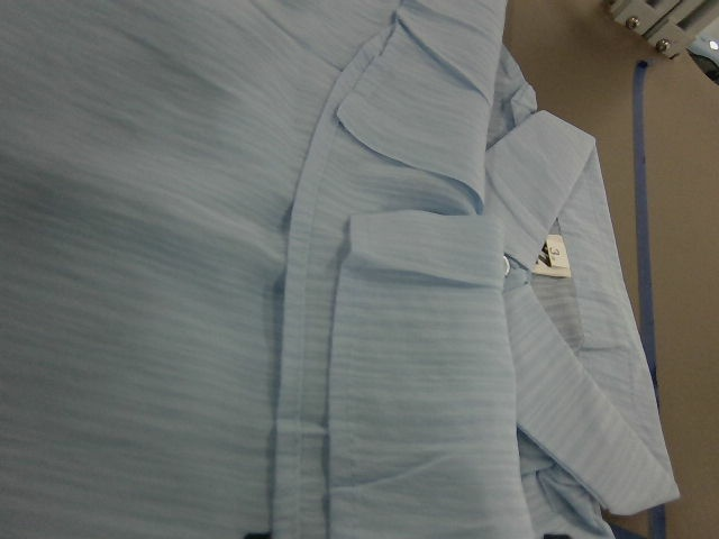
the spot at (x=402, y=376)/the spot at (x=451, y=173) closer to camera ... the spot at (x=402, y=376)
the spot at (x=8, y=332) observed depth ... 147 millimeters
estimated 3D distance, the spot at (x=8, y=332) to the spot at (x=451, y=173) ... 182 millimeters
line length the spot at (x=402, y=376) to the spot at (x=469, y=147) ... 123 millimeters
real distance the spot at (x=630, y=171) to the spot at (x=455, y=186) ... 159 millimeters
